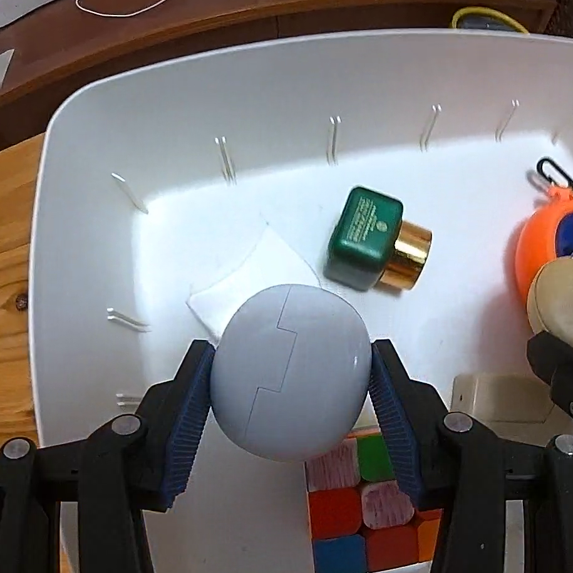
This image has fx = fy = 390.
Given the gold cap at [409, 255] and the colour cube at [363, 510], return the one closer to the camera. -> The colour cube
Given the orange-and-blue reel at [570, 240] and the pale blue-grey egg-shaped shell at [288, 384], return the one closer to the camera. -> The pale blue-grey egg-shaped shell
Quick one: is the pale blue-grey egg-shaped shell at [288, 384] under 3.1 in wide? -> Yes
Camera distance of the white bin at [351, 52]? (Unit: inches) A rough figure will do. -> 6 in
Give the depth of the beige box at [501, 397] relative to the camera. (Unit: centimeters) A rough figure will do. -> 14 cm
